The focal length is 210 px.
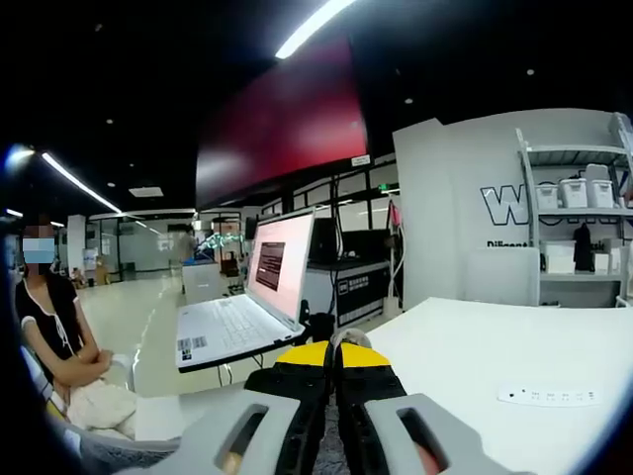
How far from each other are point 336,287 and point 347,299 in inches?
8.09

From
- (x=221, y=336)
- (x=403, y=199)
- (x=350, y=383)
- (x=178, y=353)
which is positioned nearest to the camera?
(x=350, y=383)

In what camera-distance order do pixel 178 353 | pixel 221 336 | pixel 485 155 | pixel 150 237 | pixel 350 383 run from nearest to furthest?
1. pixel 350 383
2. pixel 178 353
3. pixel 221 336
4. pixel 485 155
5. pixel 150 237

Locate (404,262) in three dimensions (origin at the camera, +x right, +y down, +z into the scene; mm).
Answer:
(986, 187, 2549)

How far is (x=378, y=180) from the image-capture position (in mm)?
3578

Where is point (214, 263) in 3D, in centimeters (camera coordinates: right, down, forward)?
(-200.6, 27.8, 333.7)

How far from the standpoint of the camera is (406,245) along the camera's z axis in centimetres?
252.1

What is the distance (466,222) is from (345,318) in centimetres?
176.4

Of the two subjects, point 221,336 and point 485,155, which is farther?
point 485,155

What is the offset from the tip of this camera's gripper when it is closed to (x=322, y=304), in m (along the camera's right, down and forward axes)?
(-0.054, 0.548, 2.064)

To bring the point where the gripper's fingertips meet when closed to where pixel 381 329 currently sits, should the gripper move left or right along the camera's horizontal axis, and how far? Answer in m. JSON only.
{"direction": "right", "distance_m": 0.170}

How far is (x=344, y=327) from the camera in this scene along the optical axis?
213.1 cm

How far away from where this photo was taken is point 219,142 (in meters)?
0.511

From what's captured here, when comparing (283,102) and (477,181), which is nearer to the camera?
(283,102)

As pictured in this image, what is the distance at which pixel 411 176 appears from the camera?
2.424 metres

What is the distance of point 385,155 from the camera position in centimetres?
341.2

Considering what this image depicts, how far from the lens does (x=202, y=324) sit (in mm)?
398

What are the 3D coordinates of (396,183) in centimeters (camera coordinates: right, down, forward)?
(117.4, -109.5, 330.0)

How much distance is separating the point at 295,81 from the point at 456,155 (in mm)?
2459

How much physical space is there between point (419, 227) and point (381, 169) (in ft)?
5.372

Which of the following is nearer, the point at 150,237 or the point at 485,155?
the point at 485,155

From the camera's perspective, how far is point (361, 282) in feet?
7.566

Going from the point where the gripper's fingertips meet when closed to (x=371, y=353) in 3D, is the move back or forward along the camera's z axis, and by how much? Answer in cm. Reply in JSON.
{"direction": "back", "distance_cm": 3.4}

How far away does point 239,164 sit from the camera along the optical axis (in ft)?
1.469

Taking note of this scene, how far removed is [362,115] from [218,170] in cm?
42.7

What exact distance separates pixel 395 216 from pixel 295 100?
2358 millimetres

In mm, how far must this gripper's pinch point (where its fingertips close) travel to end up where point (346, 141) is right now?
289
